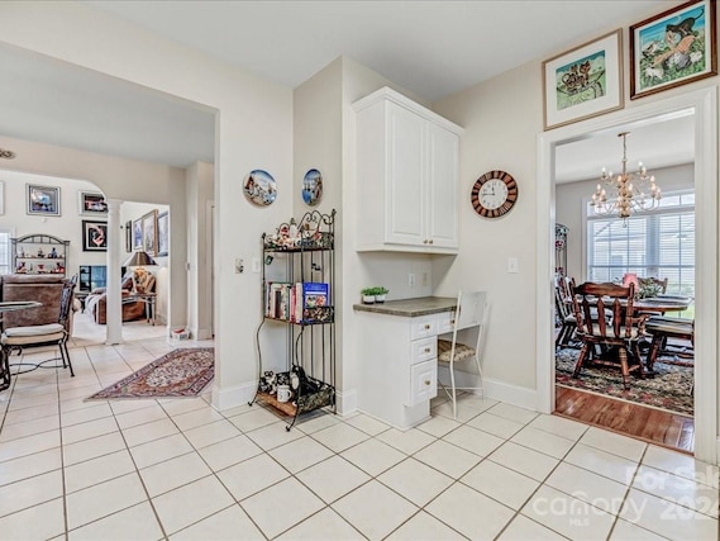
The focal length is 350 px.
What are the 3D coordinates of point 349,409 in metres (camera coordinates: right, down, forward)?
(-0.08, 1.06, 2.68)

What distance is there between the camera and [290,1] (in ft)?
6.92

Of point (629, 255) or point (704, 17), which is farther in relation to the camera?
point (629, 255)

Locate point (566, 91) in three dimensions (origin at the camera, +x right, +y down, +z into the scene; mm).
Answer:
(1493, -1295, 2590)

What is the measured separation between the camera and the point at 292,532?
145 cm

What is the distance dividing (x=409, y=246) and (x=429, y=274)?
0.85 m

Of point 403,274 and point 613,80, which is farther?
point 403,274

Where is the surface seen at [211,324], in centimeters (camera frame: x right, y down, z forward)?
(-223, 82, 523)

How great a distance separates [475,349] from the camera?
310 cm

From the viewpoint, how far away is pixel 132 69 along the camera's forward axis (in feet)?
7.52

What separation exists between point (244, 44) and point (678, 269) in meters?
6.72

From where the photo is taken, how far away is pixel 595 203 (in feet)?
17.2

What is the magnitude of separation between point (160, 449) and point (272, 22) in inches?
110

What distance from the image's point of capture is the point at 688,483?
1.84m

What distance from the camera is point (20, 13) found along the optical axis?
6.31 feet

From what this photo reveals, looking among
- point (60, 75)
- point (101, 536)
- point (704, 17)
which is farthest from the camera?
point (60, 75)

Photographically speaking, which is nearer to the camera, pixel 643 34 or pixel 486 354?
pixel 643 34

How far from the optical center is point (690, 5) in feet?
6.83

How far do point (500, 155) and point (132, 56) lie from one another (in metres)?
2.78

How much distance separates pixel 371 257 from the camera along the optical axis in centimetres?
287

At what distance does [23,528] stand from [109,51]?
259 centimetres

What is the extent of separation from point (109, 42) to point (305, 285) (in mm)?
1998

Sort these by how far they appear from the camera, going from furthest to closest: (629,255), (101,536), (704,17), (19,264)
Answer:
1. (19,264)
2. (629,255)
3. (704,17)
4. (101,536)
